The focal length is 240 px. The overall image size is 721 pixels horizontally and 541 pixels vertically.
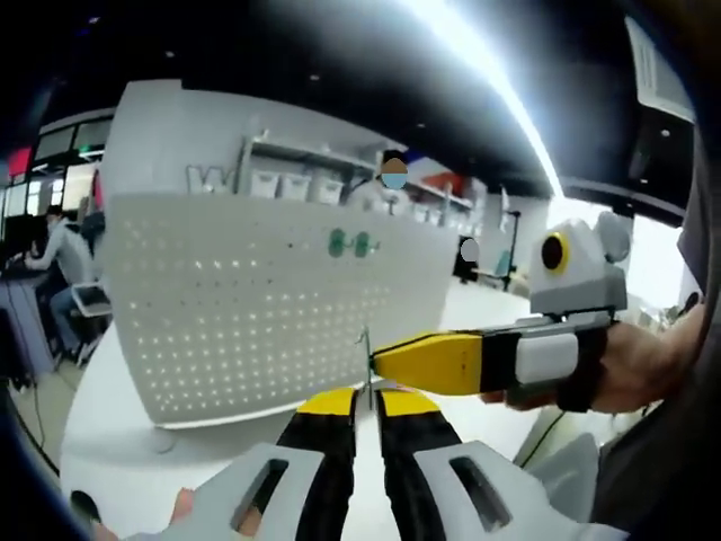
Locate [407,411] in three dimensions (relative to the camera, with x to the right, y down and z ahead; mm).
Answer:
(16, 51, 79)

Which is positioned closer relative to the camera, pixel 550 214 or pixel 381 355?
pixel 381 355

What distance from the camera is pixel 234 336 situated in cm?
30.3

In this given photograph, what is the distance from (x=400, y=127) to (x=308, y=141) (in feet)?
4.38

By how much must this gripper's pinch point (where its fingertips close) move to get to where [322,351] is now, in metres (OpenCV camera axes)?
(-0.072, 0.085, 0.286)

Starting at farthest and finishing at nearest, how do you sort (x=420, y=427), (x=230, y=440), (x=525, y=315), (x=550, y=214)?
(x=550, y=214)
(x=525, y=315)
(x=230, y=440)
(x=420, y=427)

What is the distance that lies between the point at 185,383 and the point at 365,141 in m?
3.57

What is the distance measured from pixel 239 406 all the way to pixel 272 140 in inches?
88.20

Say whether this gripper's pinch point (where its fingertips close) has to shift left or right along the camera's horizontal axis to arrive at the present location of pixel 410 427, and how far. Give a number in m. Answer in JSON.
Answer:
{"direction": "right", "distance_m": 0.018}

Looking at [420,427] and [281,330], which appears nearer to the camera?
[420,427]

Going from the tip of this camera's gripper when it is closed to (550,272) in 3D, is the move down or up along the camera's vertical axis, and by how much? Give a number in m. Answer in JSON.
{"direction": "up", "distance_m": 0.053}

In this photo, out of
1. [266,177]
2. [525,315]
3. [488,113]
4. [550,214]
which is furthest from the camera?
[550,214]

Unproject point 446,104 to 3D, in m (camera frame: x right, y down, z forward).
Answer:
(0.993, -2.060, 2.212)

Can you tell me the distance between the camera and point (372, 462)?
0.973 ft

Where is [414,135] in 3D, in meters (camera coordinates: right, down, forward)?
(0.757, -2.120, 3.137)

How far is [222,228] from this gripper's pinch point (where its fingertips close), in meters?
0.25

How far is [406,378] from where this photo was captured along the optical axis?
96 millimetres

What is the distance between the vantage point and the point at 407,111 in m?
2.50

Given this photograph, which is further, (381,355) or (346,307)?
(346,307)

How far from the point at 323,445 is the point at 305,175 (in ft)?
9.93

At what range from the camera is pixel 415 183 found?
335.0cm

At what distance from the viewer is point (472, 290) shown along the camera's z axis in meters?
1.68

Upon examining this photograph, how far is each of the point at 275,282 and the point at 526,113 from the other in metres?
2.93

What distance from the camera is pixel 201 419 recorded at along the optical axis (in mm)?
282

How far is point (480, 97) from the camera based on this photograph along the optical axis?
6.262 ft

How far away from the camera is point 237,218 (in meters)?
0.27

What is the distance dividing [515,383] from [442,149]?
4.17 metres
